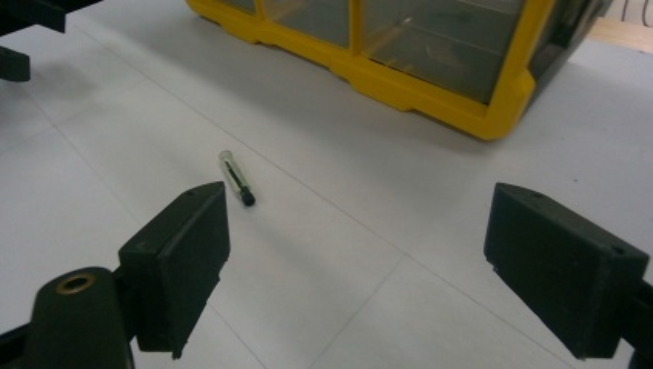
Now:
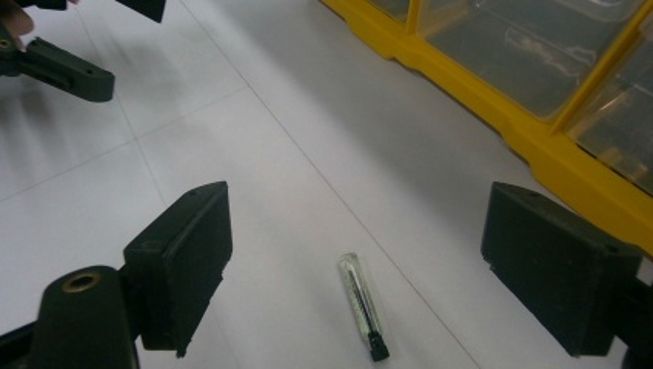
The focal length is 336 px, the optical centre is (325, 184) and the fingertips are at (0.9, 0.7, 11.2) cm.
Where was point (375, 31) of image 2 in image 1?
[239, 25]
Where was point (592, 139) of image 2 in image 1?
[381, 54]
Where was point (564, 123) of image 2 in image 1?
[356, 46]
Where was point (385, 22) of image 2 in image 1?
[246, 17]
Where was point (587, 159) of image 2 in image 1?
[379, 66]
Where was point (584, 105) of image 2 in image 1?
[362, 31]
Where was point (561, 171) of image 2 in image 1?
[365, 77]
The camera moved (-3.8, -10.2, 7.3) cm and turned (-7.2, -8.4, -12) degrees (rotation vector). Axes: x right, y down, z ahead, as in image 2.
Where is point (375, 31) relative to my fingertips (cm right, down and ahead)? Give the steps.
Match in image 1: (239, 25)
Lens distortion: small
Corrected for the turn = (239, 25) rotated by (7.2, 8.4, 12) degrees = (326, -37)
Disparity in y = -37 - 31 = -68 px
Pixels from centre = -37 - 184 = -221 px
Depth = (focal length × move down - pixels from centre × move ahead) / disparity = (336 × (-10.2) - (-221) × 7.3) / (-68) = (-3427.2 - (-1613.3)) / (-68) = -1813.9 / (-68) = 26.7 cm
Right of the camera = (x - centre x) × depth / focal length = (375 - 325) × 26.7 / 336 = 4.0 cm
Down from the camera = (y - centre y) × depth / focal length = (31 - 184) × 26.7 / 336 = -12.2 cm
From the fingertips = (right, down, depth) - fingertips = (4.0, -12.2, 26.7) - (0.9, 0.7, 11.2) = (3.1, -12.9, 15.5) cm
Between the fingers? no
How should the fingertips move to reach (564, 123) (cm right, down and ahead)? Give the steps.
Match in image 1: (356, 46)
Lens distortion: small
Corrected for the turn = (356, 46) rotated by (7.2, 8.4, 12) degrees = (446, 4)
Disparity in y = 4 - 123 = -119 px
Pixels from centre = 4 - 184 = -180 px
Depth = (focal length × move down - pixels from centre × move ahead) / disparity = (336 × (-10.2) - (-180) × 7.3) / (-119) = (-3427.2 - (-1314)) / (-119) = -2113.2 / (-119) = 17.8 cm
Right of the camera = (x - centre x) × depth / focal length = (564 - 325) × 17.8 / 336 = 12.7 cm
Down from the camera = (y - centre y) × depth / focal length = (123 - 184) × 17.8 / 336 = -3.2 cm
From the fingertips = (right, down, depth) - fingertips = (12.7, -3.2, 17.8) - (0.9, 0.7, 11.2) = (11.8, -3.9, 6.6) cm
Between the fingers? no
